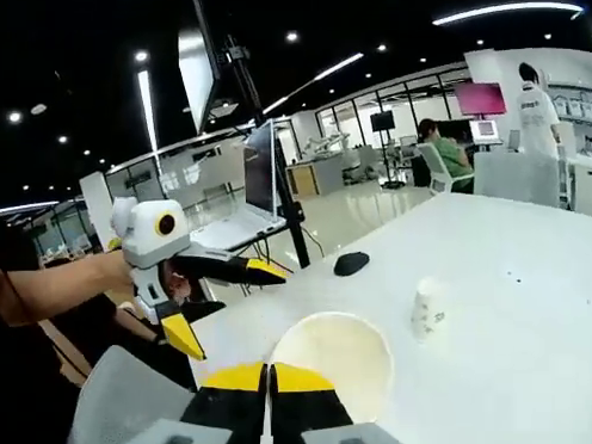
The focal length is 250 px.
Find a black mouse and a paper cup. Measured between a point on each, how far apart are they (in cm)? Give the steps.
Black mouse: pixel (350, 263), depth ~ 59.5 cm
Paper cup: pixel (333, 355), depth ~ 12.9 cm
Difference in the image plane ~ 16.9 cm
Depth difference = 59.5 - 12.9 = 46.6 cm
Straight-line distance = sqrt(difference in the image plane**2 + depth difference**2) = sqrt(16.9**2 + 46.6**2) = 49.6 cm
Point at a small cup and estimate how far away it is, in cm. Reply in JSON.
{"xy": [427, 307], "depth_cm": 30.2}
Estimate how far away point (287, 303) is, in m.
0.554
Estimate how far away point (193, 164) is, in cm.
524.7
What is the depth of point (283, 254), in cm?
275.3
